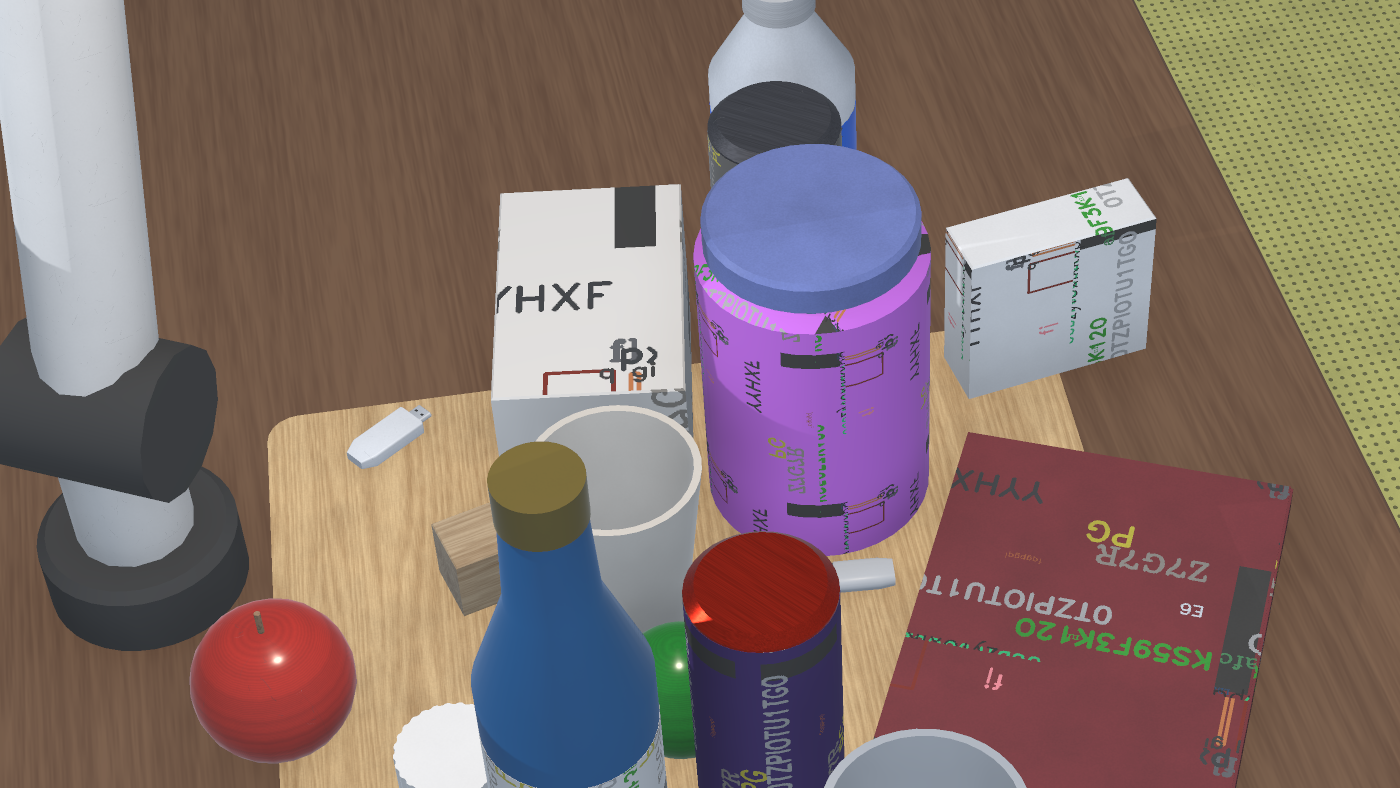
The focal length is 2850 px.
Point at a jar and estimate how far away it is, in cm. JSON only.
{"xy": [815, 346], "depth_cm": 104.6}
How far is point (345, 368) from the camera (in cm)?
122.7
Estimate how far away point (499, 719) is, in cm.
90.6
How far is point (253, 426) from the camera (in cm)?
120.5
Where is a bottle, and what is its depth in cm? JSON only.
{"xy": [560, 643], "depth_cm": 88.5}
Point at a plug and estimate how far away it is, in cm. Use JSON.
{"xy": [387, 437], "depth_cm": 118.6}
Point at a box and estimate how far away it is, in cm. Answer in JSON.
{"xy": [1048, 287], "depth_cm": 116.2}
